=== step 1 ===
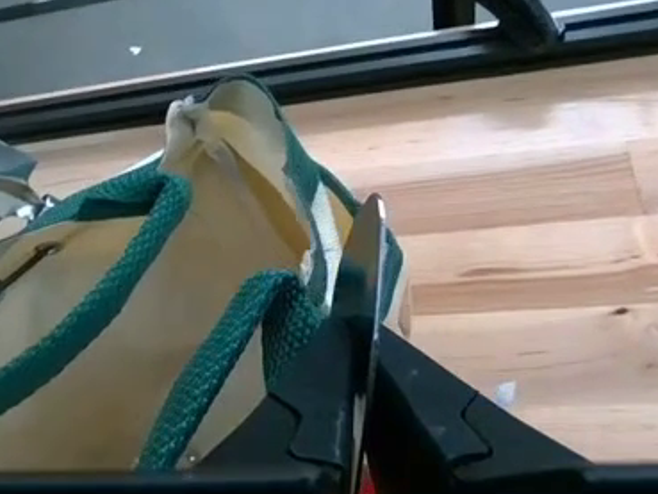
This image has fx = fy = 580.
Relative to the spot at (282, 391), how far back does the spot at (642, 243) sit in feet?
0.7
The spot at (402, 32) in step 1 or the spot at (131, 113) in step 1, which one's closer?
spot at (131, 113) in step 1
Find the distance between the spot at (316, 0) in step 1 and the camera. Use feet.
5.5
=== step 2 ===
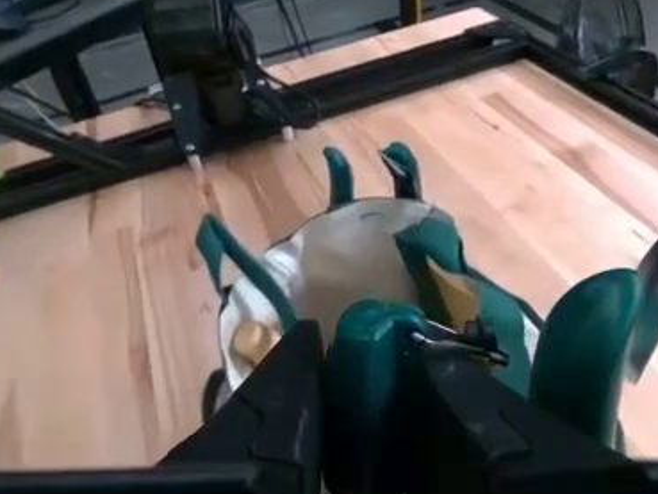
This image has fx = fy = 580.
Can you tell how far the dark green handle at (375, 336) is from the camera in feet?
0.3
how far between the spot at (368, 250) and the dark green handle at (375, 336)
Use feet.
0.7
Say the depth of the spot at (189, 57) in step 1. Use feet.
5.5
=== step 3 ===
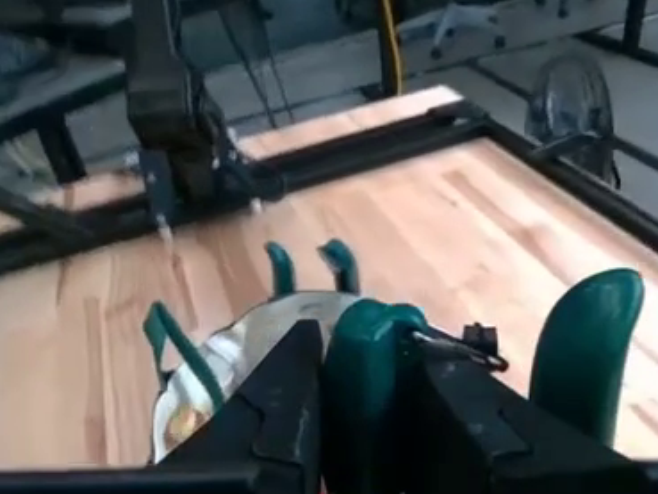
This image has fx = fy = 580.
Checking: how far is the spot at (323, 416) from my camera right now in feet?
0.3
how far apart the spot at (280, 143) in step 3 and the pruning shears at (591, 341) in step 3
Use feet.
2.4
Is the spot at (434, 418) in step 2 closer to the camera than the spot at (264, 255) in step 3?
yes
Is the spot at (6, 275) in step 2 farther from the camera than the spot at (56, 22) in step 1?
no
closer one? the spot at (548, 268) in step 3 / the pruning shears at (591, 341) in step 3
pruning shears at (591, 341) in step 3
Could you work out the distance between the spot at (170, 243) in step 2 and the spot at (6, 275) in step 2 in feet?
0.5
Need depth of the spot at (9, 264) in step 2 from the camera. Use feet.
1.8
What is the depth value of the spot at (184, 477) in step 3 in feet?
0.1
